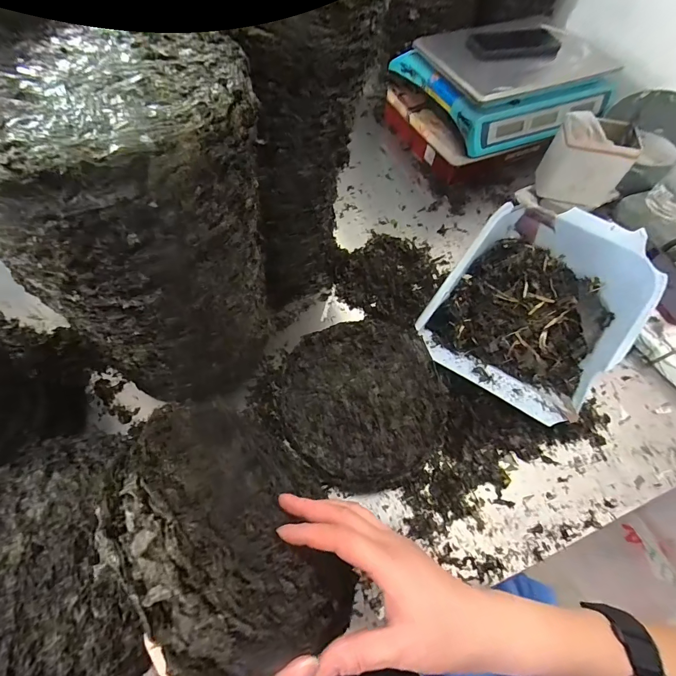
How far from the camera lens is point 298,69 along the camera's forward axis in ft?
1.039

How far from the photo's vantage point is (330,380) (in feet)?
1.474

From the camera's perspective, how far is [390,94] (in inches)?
32.84

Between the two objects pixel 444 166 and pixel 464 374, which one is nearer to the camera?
pixel 464 374

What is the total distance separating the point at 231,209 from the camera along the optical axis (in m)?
0.269

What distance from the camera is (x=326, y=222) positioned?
0.531 meters

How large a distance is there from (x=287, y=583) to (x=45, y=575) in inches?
8.46

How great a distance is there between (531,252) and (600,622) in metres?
0.454

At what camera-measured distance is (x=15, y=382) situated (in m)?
0.388

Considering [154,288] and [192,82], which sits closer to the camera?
[192,82]

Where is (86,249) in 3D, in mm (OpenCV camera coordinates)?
(-150, -53, 215)

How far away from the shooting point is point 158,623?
18.8cm

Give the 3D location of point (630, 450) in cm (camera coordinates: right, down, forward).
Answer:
(40.8, 15.7, 50.4)

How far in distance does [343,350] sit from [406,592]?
0.920 feet

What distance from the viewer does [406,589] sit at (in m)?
0.234

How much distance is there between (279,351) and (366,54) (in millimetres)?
372

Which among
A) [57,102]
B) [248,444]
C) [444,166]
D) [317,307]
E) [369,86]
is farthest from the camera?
[369,86]

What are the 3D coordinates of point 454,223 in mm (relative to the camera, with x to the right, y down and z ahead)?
(232, -227, 718)

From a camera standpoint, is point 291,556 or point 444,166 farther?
point 444,166

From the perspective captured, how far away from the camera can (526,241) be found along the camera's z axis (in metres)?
0.563

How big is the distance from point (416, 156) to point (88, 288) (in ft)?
2.583

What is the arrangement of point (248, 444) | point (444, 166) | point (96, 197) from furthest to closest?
point (444, 166) → point (248, 444) → point (96, 197)

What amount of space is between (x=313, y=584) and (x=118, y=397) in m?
0.390
